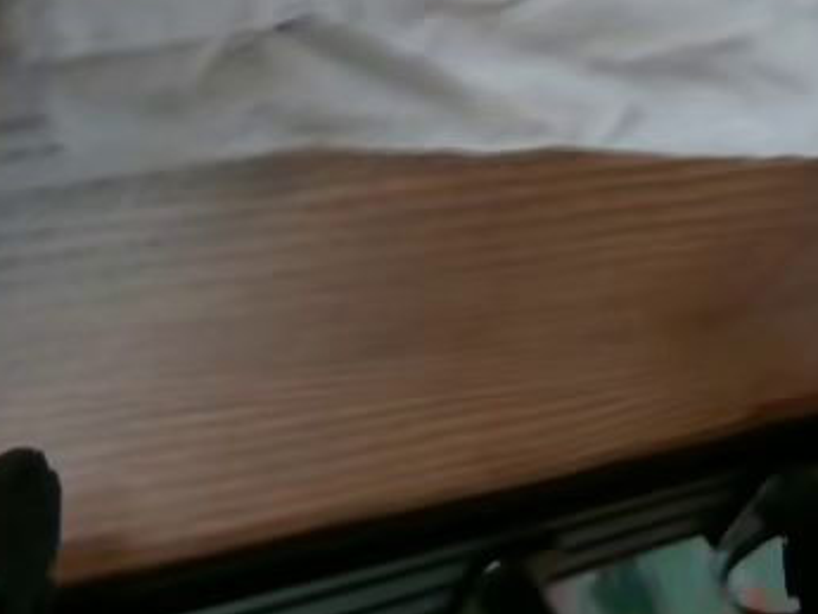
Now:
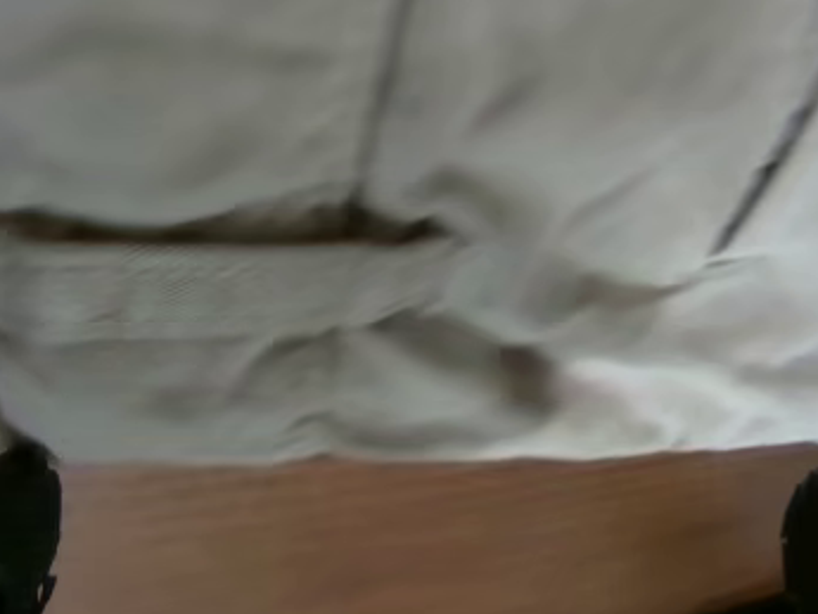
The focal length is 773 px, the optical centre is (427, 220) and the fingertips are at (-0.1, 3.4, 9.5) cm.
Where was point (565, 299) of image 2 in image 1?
[417, 7]
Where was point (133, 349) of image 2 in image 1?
[127, 58]
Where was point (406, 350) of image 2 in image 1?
[313, 51]
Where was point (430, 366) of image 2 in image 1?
[336, 64]
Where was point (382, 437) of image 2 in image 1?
[319, 125]
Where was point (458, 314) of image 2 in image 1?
[350, 26]
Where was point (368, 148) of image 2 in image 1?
out of view
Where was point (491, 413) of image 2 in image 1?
[399, 105]
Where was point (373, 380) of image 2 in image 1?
[296, 77]
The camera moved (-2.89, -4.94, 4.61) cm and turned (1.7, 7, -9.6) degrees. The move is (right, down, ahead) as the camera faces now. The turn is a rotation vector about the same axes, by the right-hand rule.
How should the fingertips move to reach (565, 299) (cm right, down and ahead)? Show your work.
In image 1: (417, 7)
Lens distortion: small
With the camera's turn undone = (417, 7) rotated by (-1.7, -7, 9.6) degrees = (357, 24)
Shift in y = 24 - 299 = -275 px
Pixels from centre = 24 - 220 = -196 px
Depth = (focal length * move down - pixels from centre * move ahead) / shift = (773 * (-4.94) - (-196) * 4.61) / (-275) = (-3818.62 - (-903.56)) / (-275) = -2915.06 / (-275) = 10.6 cm
Right of the camera = (x - centre x) * depth / focal length = (565 - 427) * 10.6 / 773 = 1.9 cm
Down from the camera = (y - centre y) * depth / focal length = (299 - 220) * 10.6 / 773 = 1.1 cm
Offset = (right, down, depth) - fingertips = (1.9, 1.1, 10.6) - (-0.1, 3.4, 9.5) = (2.0, -2.3, 1.1) cm
Between the fingers? no
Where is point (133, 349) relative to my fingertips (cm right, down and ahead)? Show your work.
In image 1: (127, 58)
Lens distortion: small
With the camera's turn undone = (127, 58) rotated by (-1.7, -7, 9.6) degrees = (47, 15)
Shift in y = 15 - 349 = -334 px
Pixels from centre = 15 - 220 = -205 px
Depth = (focal length * move down - pixels from centre * move ahead) / shift = (773 * (-4.94) - (-205) * 4.61) / (-334) = (-3818.62 - (-945.05)) / (-334) = -2873.57 / (-334) = 8.6 cm
Right of the camera = (x - centre x) * depth / focal length = (133 - 427) * 8.6 / 773 = -3.3 cm
Down from the camera = (y - centre y) * depth / focal length = (349 - 220) * 8.6 / 773 = 1.4 cm
Offset = (right, down, depth) - fingertips = (-3.3, 1.4, 8.6) - (-0.1, 3.4, 9.5) = (-3.2, -2.0, -0.9) cm
Between the fingers? no
